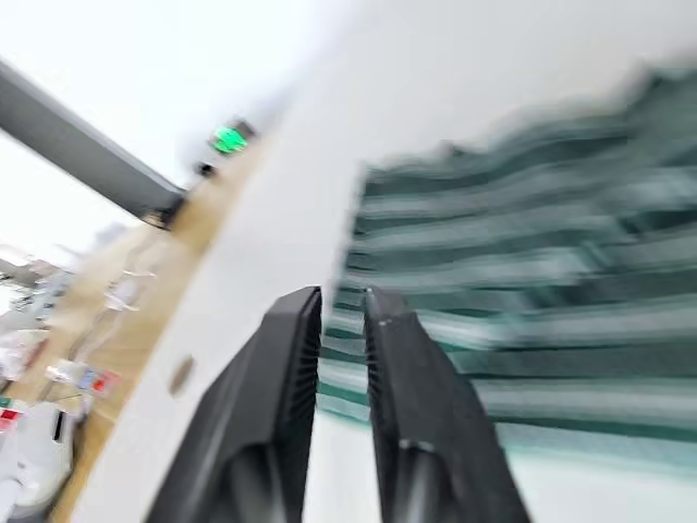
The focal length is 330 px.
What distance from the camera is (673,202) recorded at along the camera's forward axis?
15.7cm

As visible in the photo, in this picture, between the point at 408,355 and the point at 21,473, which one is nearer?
the point at 408,355

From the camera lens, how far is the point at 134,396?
421 millimetres

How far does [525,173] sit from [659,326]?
0.123 m

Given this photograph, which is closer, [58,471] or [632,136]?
[632,136]

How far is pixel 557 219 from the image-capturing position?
188mm

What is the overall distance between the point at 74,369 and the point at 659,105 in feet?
2.468

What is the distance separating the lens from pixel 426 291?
21.8 centimetres

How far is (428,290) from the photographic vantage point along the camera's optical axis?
8.54 inches

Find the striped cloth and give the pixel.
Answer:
(523,272)

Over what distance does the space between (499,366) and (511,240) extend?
0.078 metres

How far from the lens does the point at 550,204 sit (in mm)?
197

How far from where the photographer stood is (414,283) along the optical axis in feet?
0.747

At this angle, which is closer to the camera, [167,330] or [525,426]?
[525,426]

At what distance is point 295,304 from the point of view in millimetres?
81

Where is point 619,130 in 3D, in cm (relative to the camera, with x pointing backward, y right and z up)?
(-19.5, 15.9, 8.9)

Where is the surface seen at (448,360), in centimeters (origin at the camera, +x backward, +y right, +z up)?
(-6.4, 1.9, -1.5)

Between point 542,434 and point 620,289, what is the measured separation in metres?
0.076
